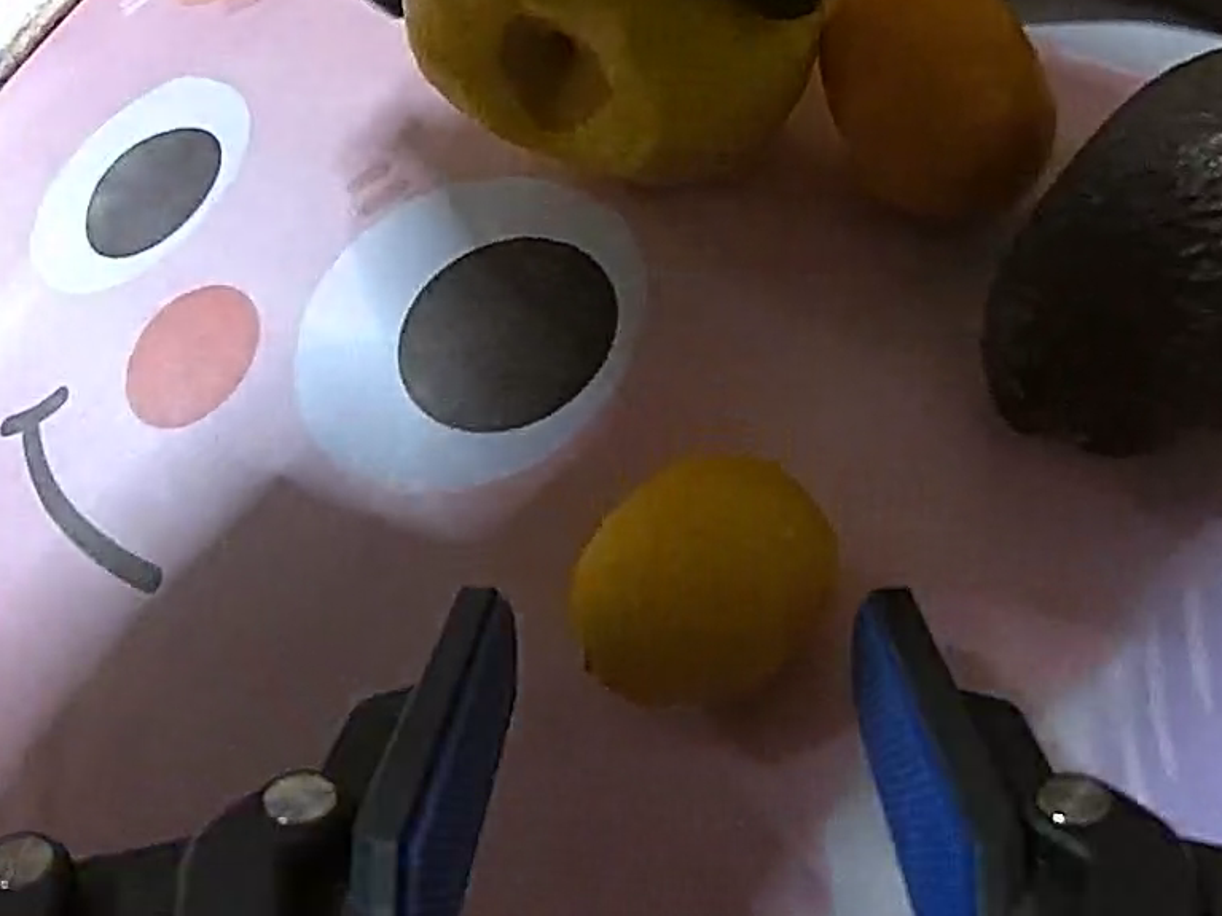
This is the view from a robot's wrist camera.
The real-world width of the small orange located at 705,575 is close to 36 millimetres.
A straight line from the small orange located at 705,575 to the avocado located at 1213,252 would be 76 millimetres long.
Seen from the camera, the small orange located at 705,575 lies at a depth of 118 millimetres.
